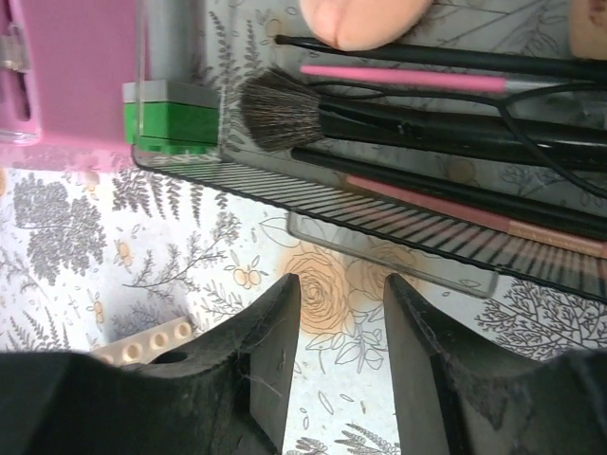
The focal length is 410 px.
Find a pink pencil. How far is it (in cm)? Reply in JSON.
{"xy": [469, 82], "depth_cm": 14.1}
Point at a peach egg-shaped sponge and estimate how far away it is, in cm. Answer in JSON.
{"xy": [355, 24], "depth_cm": 14.8}
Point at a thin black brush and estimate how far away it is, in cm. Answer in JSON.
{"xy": [293, 116], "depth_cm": 16.8}
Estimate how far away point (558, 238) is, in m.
0.138
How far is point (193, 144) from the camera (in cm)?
20.3
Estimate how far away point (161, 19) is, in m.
0.194
